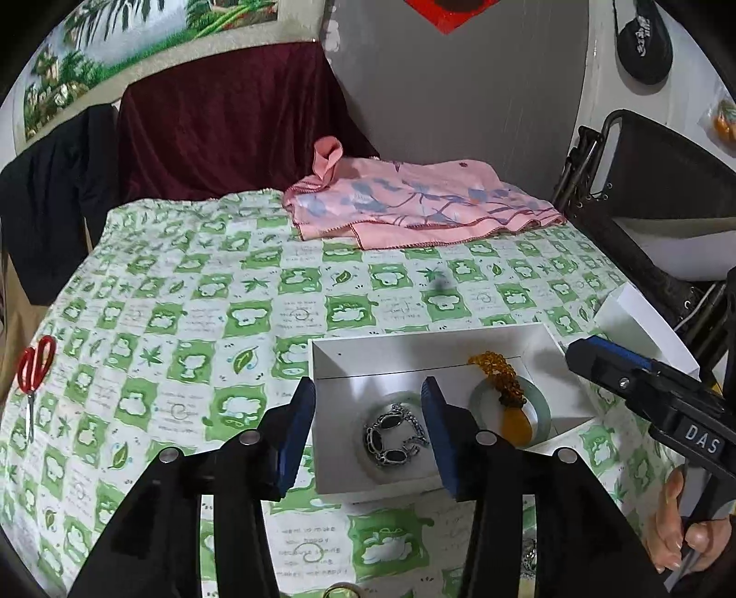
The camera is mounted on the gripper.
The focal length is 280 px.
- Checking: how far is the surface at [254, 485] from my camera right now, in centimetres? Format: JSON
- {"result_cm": 6.1}
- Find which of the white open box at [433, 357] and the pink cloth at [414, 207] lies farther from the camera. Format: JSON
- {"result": "pink cloth"}
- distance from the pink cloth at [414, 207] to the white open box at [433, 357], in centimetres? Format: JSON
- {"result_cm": 28.0}
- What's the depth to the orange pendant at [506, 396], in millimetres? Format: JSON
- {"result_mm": 186}
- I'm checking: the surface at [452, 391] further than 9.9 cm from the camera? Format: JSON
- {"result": true}
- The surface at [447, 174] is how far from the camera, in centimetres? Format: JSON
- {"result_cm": 61.4}
